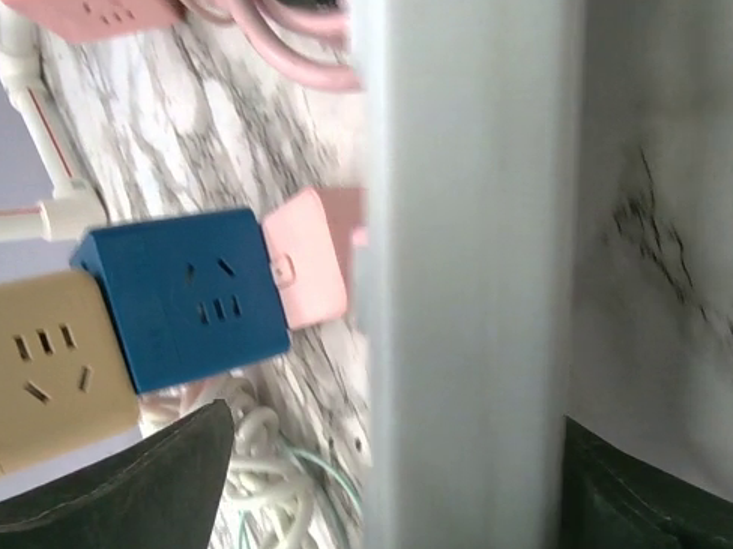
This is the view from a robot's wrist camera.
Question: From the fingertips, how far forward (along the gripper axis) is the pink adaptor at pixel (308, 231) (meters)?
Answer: 0.079

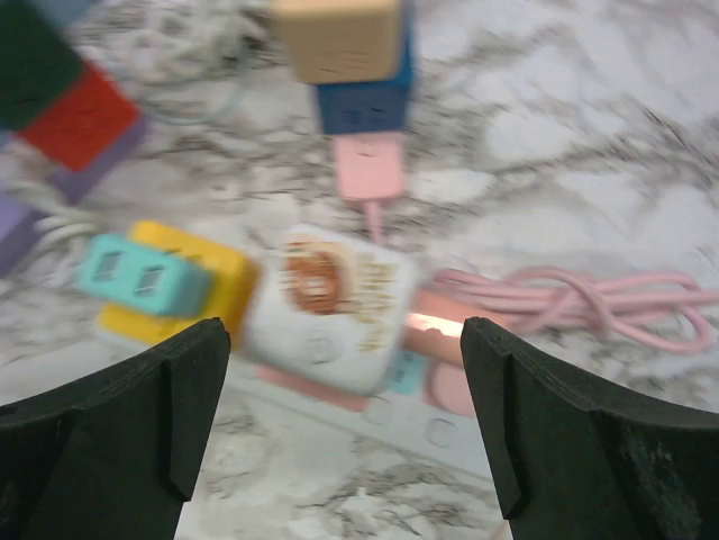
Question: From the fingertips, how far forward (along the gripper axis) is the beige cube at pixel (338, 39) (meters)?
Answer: 0.128

